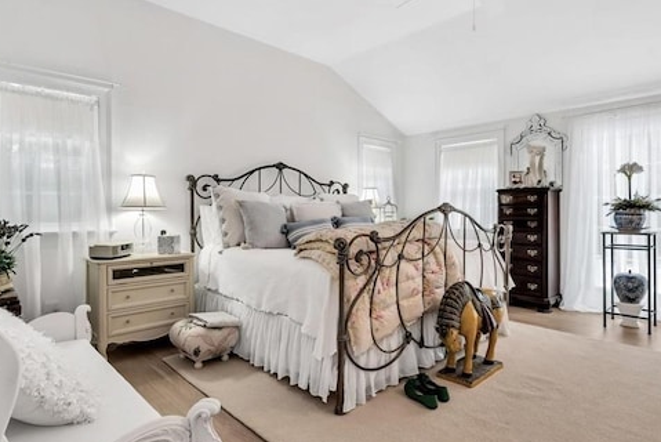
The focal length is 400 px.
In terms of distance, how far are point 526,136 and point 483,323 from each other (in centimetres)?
334

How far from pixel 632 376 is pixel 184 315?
3461mm

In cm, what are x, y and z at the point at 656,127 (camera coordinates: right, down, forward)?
(342, -98, 394)

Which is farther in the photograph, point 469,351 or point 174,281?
point 174,281

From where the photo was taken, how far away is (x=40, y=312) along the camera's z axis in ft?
10.5

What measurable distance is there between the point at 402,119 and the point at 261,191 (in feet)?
8.62

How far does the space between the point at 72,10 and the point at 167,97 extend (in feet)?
3.03

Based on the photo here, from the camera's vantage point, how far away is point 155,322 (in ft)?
10.9

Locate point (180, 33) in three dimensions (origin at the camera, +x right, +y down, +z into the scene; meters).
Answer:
(-1.45, -1.82, 3.97)

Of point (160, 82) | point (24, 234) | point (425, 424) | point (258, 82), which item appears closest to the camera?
point (425, 424)

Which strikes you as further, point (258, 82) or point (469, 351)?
point (258, 82)

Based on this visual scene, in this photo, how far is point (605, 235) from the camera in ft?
13.5

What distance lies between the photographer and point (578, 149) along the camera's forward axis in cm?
447

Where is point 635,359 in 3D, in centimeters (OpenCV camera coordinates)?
(234, 106, 287)

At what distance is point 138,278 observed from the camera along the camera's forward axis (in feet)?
10.7

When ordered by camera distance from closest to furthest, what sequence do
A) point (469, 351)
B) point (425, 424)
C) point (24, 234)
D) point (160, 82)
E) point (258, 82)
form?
1. point (425, 424)
2. point (469, 351)
3. point (24, 234)
4. point (160, 82)
5. point (258, 82)

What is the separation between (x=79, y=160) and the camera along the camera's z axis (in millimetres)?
3396

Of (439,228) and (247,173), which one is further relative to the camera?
(247,173)

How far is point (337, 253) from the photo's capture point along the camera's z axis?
2.22 meters

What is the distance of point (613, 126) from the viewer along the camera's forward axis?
4223 mm

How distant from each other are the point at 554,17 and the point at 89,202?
4505mm

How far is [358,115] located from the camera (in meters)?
5.65

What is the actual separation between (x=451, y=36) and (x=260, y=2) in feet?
6.76
